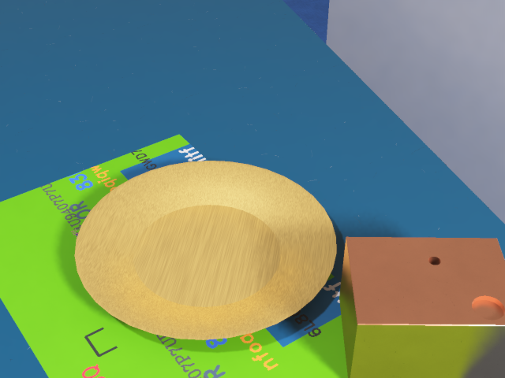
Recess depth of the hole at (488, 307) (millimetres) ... 4
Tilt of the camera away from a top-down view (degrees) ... 51
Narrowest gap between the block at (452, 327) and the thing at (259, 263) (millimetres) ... 11
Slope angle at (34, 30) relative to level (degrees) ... 0
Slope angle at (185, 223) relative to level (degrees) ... 0
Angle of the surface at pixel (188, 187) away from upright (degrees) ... 70
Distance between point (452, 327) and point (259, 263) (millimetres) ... 194
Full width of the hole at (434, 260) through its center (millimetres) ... 9
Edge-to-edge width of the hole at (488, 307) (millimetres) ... 23
